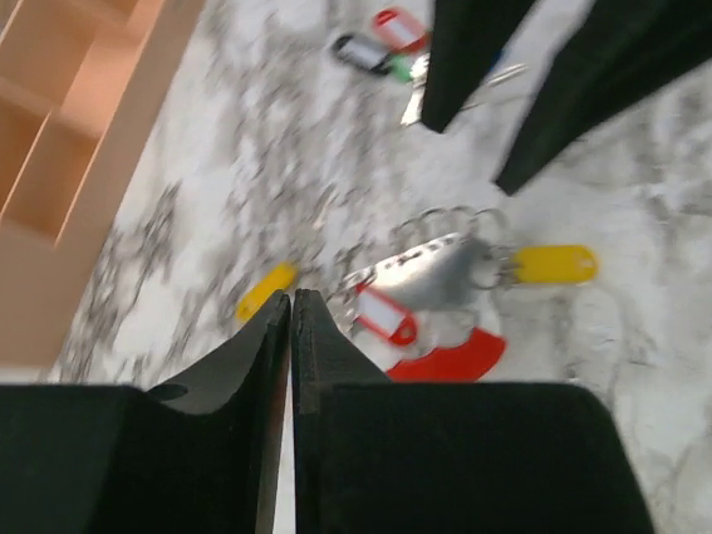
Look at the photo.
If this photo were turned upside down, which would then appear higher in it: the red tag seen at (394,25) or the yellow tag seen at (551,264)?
the yellow tag
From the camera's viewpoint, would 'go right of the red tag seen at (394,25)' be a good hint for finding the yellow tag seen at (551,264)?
yes
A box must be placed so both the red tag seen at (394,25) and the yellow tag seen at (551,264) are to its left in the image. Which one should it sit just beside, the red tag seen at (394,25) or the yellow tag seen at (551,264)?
the yellow tag
